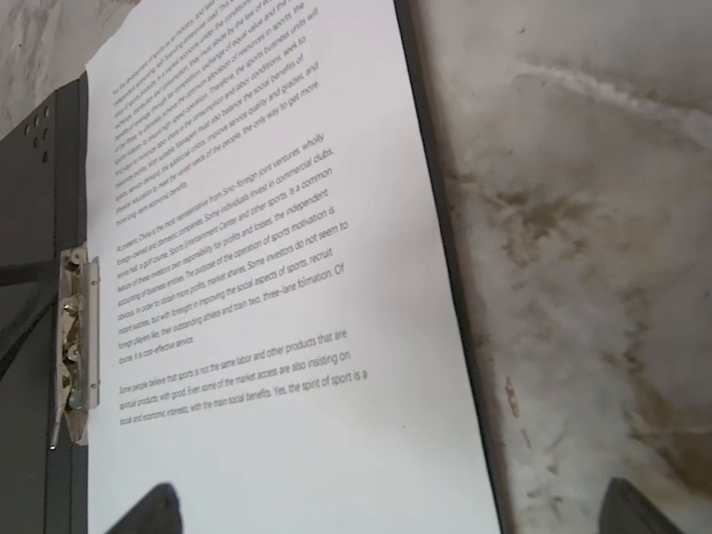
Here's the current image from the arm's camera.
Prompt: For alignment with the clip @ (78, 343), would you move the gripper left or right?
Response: Left.

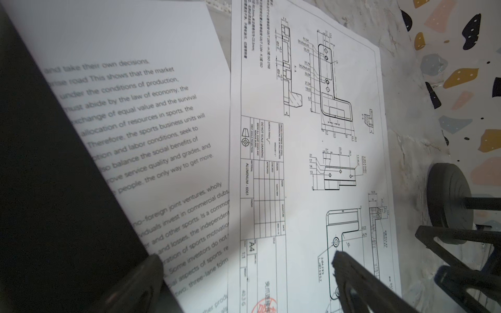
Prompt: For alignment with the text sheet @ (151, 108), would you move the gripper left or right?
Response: Left.

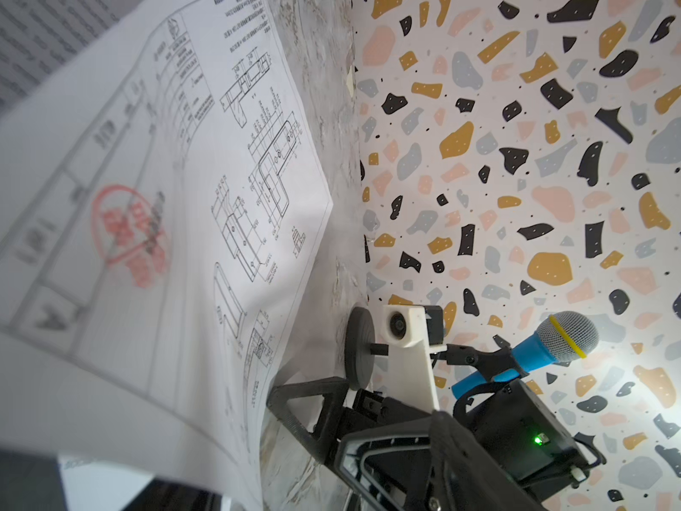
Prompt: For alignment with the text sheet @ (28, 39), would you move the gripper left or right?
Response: Left.

